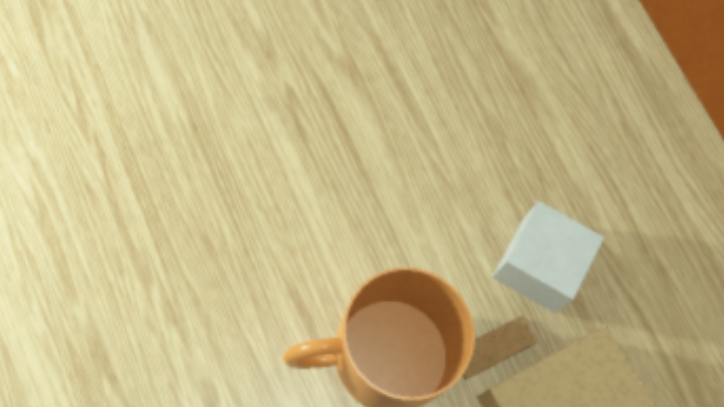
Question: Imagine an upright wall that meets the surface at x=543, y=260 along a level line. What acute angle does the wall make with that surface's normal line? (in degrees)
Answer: 0

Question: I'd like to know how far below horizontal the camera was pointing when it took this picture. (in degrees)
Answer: 73

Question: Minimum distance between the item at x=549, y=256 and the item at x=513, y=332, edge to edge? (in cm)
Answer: 1.5

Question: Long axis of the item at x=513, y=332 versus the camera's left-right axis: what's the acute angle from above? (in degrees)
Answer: 28

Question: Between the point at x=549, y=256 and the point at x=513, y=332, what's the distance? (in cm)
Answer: 6.4

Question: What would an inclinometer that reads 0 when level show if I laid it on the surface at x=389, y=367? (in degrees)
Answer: 0

